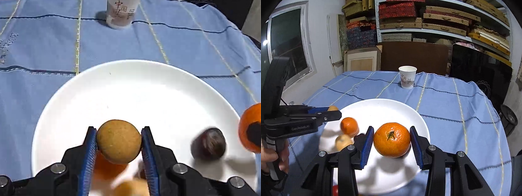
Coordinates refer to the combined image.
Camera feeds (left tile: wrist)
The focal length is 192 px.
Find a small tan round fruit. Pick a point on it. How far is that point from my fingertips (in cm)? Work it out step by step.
Where the fingertips would meet: pixel (117, 135), depth: about 13.1 cm
Small tan round fruit: pixel (118, 141), depth: about 10.6 cm
Ahead = object depth - fingertip depth = 10.6 - 13.1 = -2.5 cm
Right of the fingertips: about 0.1 cm
Down from the fingertips: about -0.3 cm
Total distance = sqrt(ahead^2 + right^2 + down^2) = sqrt((-2.5)^2 + 0.1^2 + (-0.3)^2) = 2.5 cm
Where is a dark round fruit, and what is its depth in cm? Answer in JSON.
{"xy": [208, 143], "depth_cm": 19.9}
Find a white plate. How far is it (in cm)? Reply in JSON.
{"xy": [152, 92], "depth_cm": 25.9}
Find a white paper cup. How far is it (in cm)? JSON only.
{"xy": [123, 8], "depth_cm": 34.1}
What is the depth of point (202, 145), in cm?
19.9
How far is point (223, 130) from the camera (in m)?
0.230
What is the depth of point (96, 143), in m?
0.115
